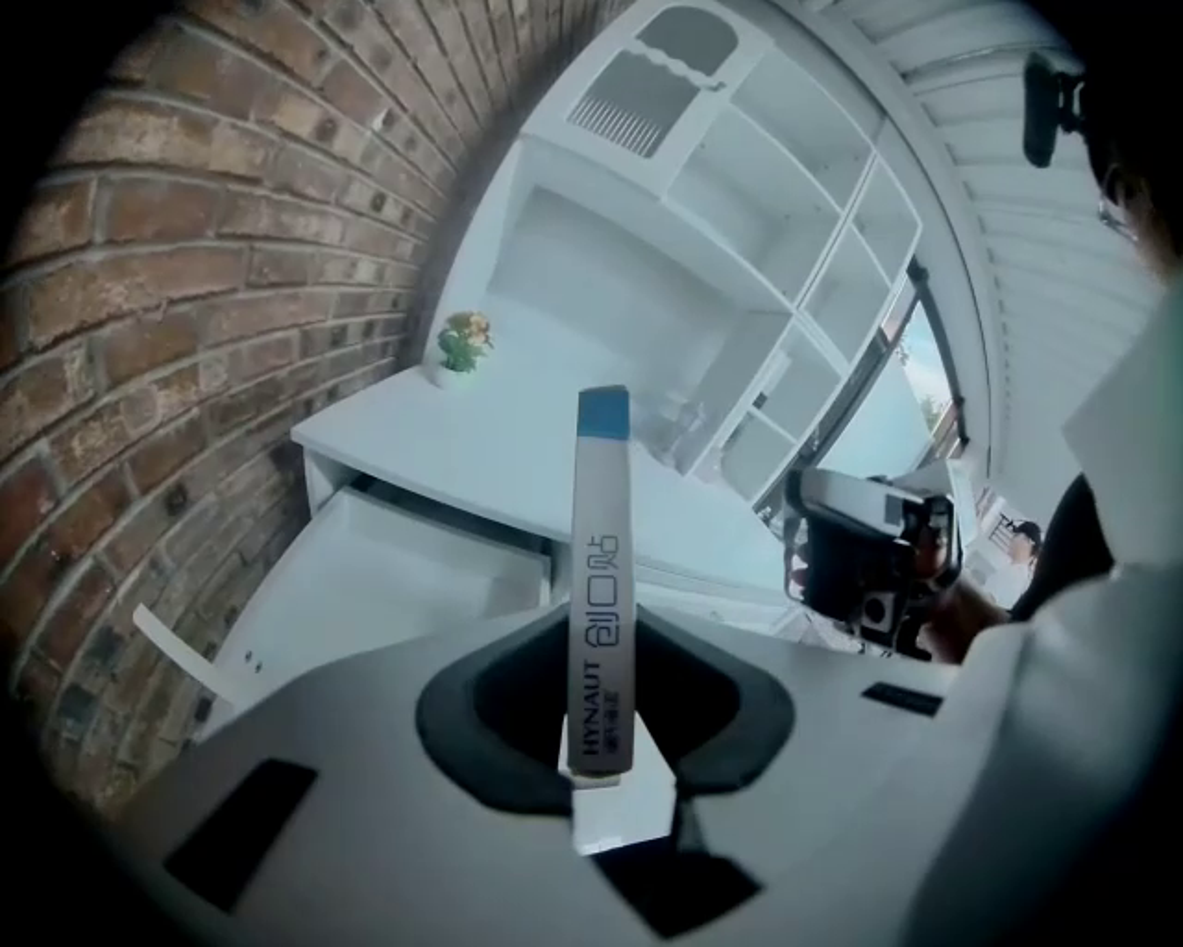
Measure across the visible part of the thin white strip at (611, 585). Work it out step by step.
Physical size ~ 2.2 cm
Edge pixels: (572, 585), (634, 585)
Size in pixels = 634 - 572 = 62 px
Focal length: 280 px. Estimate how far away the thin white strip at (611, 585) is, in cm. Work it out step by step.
Depth = focal length * physical size / size in pixels = 280 * 2.2 / 62 = 9.9 cm
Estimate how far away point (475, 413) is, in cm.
45.9
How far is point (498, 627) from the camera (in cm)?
8.3
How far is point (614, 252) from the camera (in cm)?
67.6
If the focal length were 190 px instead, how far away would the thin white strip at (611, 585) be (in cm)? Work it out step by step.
Depth = focal length * physical size / size in pixels = 190 * 2.2 / 62 = 6.7 cm
